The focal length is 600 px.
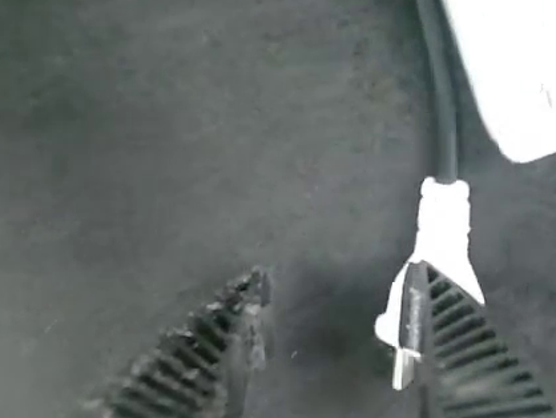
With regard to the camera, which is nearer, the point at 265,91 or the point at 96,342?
the point at 265,91

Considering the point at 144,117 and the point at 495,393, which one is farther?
the point at 144,117

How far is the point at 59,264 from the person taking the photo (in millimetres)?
148

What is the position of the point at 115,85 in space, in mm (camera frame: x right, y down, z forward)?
(-33, -25, 125)

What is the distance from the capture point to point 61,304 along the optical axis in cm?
15.4

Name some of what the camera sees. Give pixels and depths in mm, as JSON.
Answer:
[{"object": "small white two-prong plug", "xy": [434, 250], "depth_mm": 134}]

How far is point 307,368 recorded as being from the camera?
0.16m

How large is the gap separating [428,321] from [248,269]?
0.05m

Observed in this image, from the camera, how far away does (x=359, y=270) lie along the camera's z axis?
5.54 inches

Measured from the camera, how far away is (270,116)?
0.408ft

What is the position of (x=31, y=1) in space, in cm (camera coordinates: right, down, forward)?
(-4.6, -3.9, 11.8)

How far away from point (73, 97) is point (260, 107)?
3.8 centimetres

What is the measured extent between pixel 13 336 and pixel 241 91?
91mm

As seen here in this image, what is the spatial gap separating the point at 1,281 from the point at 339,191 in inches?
3.37

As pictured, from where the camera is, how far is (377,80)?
0.12 metres

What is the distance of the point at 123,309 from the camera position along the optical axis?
153 mm

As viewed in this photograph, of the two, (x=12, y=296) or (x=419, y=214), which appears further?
(x=12, y=296)

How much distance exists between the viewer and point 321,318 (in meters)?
0.15
